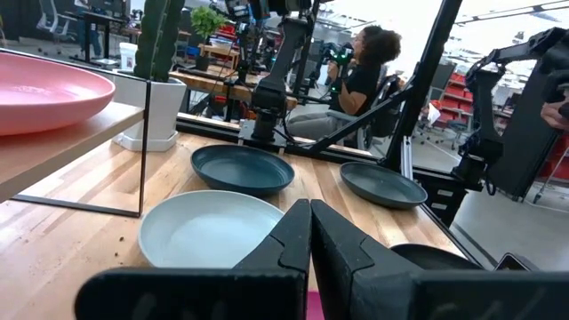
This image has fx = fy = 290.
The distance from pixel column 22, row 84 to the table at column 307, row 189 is 46 cm.
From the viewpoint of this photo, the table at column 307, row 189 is 60 cm away.
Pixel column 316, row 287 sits 34 cm from the camera.
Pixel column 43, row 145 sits 20 cm from the camera.
